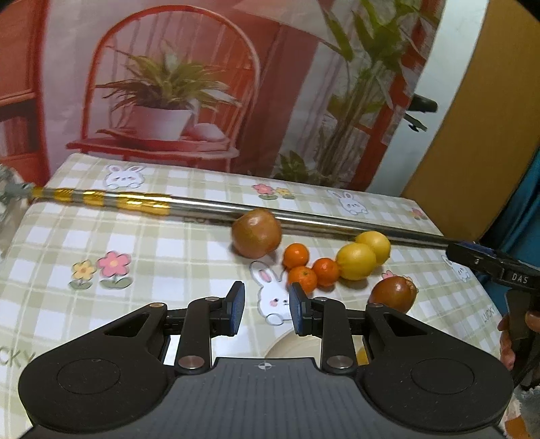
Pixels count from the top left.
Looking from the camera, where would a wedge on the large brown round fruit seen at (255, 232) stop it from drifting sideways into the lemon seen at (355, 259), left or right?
right

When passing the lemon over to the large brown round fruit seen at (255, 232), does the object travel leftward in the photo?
yes

